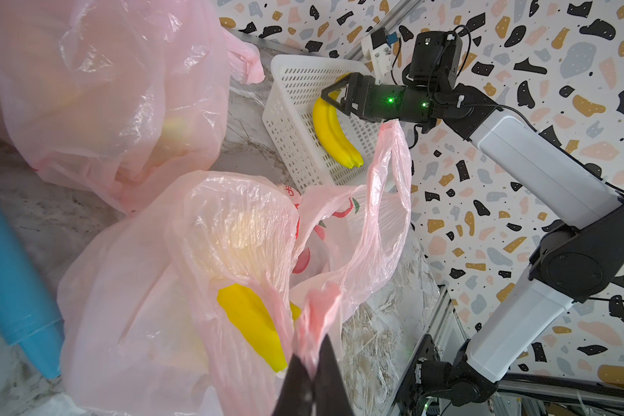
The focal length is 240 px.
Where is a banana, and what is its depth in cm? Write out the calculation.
Position in the image: (335, 141)
Endpoints: (315, 102), (351, 168)
Size in pixels = √((351 − 315)² + (168 − 102)²) = 75 px
Physical size ≈ 14.9 cm
Depth = focal length × physical size ÷ size in pixels = 240 × 14.9 ÷ 75 = 47.7 cm
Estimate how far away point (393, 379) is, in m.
0.483
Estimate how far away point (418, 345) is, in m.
0.576
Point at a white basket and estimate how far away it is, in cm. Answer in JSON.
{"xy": [303, 75], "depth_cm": 44.6}
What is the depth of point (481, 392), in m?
0.439
